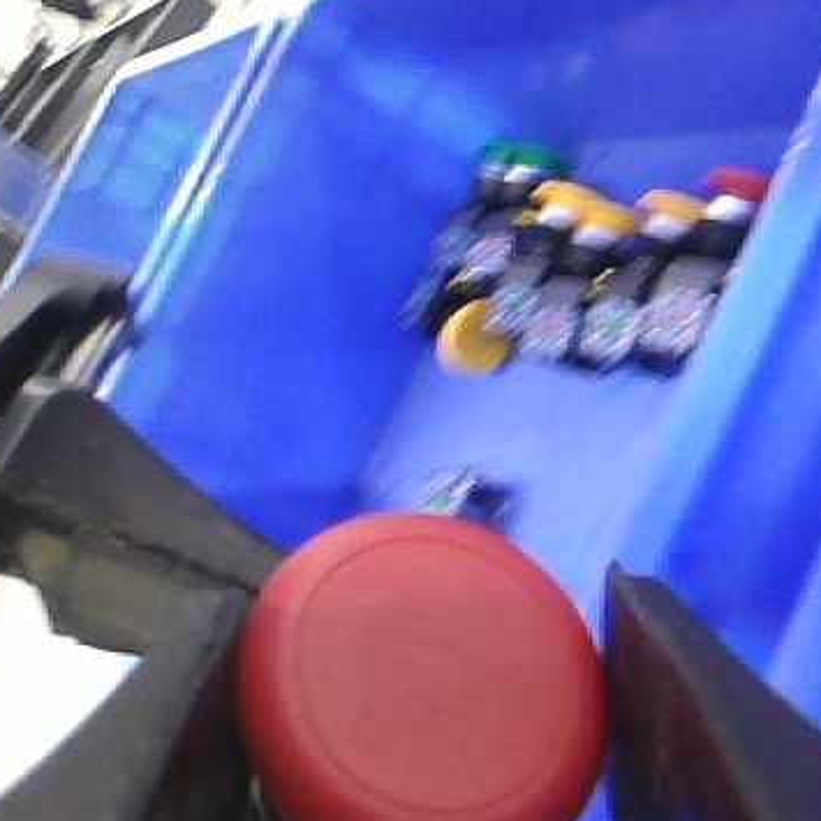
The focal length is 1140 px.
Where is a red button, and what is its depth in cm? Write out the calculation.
Location: (424, 699)
Opposite edges: (239, 701), (604, 701)
Apparent size = 604 - 239 = 365 px
Actual size: about 3.3 cm
Distance from the camera = focal length * actual size / apparent size = 1140 * 3.3 / 365 = 10.3 cm
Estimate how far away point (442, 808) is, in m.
0.09
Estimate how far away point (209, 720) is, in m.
0.09
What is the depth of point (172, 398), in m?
0.61
